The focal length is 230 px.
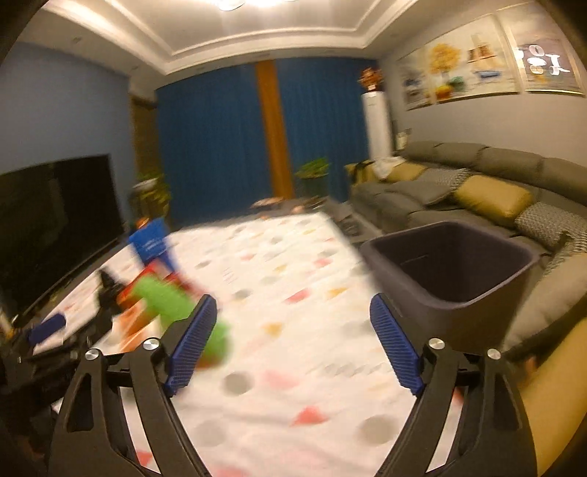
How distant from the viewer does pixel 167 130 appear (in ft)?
9.48

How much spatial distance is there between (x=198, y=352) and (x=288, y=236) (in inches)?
20.56

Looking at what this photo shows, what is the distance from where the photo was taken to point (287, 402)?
179 mm

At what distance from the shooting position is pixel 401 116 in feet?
8.95

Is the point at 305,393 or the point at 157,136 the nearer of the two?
the point at 305,393

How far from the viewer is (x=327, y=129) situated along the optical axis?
315.3 centimetres

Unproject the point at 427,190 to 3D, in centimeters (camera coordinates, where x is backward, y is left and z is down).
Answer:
(-163.7, -113.6, -42.1)

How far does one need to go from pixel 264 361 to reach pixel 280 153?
331.1 centimetres

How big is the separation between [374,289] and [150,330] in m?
0.32

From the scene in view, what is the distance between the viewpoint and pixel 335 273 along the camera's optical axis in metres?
0.40

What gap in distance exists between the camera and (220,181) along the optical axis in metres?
3.25

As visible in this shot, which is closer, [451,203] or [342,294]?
[342,294]

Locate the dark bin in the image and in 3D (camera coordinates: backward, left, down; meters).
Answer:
[451, 271], at (-0.388, -0.332, 0.066)

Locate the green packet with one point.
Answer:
[172,304]

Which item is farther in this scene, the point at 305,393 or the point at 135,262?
the point at 135,262

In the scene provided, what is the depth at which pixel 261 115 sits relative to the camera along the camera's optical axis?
299.8 cm

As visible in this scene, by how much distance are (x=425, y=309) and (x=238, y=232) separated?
0.58m

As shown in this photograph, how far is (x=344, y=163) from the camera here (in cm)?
334.7

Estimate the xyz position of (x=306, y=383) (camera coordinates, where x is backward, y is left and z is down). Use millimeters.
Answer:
(-199, -14, 146)
